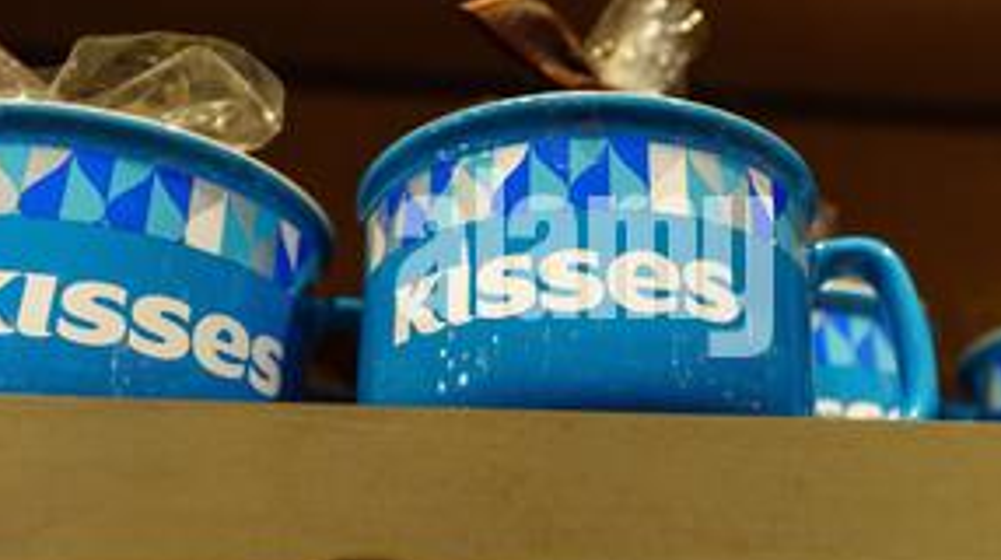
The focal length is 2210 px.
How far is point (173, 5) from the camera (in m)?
0.747
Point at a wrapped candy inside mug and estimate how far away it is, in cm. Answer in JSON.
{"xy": [96, 78], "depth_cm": 58.3}
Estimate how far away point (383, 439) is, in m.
0.505
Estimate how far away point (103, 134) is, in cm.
54.4
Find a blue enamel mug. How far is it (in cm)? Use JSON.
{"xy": [600, 260], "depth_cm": 53.5}
